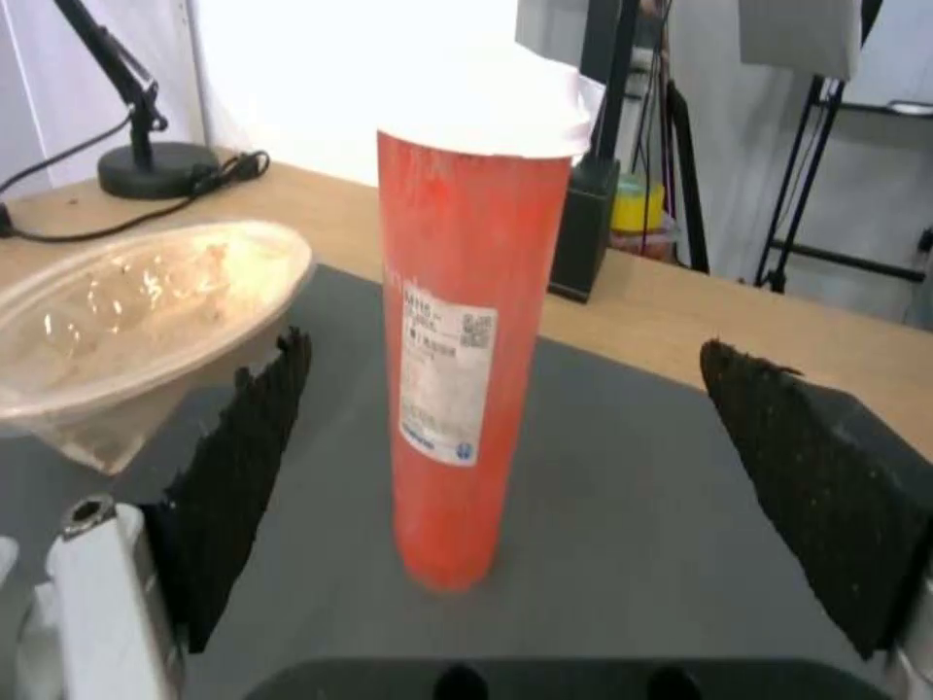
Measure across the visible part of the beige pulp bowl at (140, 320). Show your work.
Actual span ≈ 19.9 cm
Edges: (8, 424), (265, 222)
Span in the image = sqrt((265 - 8)^2 + (424 - 222)^2) = 327 px
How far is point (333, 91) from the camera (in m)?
0.708
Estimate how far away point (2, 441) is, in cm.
28.6
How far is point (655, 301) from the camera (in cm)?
51.8
